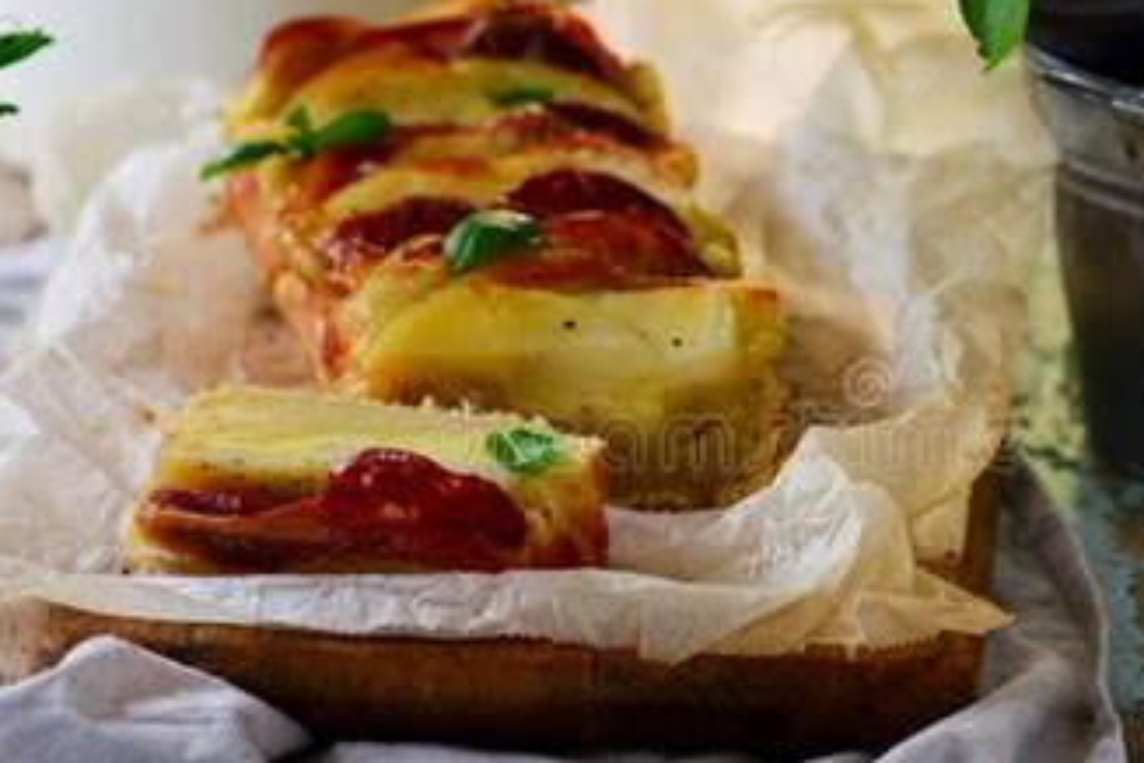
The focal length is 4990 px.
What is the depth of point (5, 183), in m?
1.429
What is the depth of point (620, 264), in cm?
116.4
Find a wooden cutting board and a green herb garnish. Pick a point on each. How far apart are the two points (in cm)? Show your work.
Wooden cutting board: pixel (578, 684), depth ≈ 104.8 cm
Green herb garnish: pixel (302, 138), depth ≈ 125.0 cm
Offset across the image ≈ 14.7 cm
Depth offset = 125.0 - 104.8 = 20.2 cm
Total distance = √(offset across the image² + depth offset²) = √(14.7² + 20.2²) = 25.0 cm
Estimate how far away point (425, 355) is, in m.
1.126
